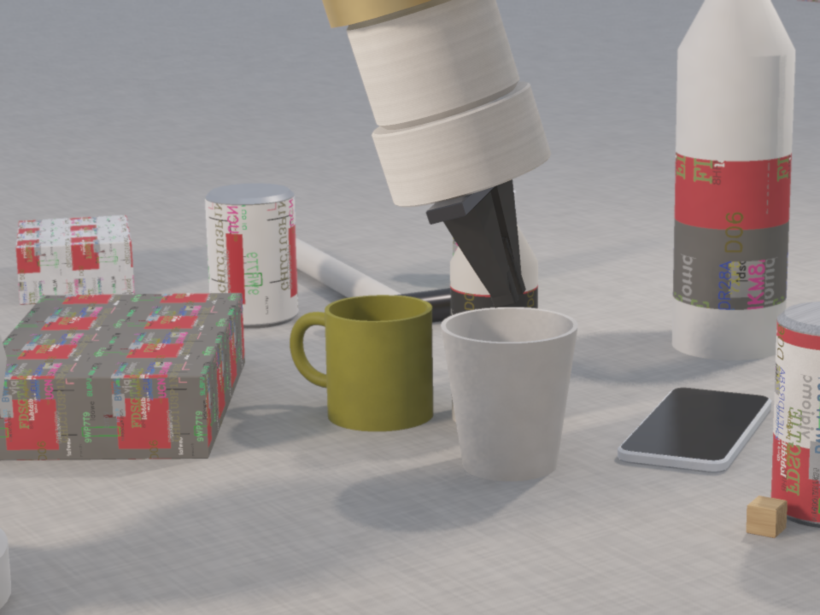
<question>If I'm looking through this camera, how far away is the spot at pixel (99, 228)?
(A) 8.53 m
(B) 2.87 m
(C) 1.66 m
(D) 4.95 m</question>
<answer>C</answer>
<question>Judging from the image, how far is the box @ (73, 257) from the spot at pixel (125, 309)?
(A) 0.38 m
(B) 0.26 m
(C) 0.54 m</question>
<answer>B</answer>
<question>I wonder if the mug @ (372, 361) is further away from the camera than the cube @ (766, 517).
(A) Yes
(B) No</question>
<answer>A</answer>
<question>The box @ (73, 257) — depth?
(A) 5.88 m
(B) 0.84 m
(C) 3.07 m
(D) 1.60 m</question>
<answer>D</answer>
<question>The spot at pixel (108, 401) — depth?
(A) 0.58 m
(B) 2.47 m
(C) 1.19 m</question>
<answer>C</answer>
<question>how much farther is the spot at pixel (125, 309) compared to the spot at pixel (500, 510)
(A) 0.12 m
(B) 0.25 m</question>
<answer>B</answer>
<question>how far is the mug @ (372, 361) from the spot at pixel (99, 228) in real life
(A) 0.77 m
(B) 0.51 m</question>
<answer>B</answer>
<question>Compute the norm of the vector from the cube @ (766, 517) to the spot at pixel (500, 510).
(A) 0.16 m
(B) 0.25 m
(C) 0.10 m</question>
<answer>A</answer>
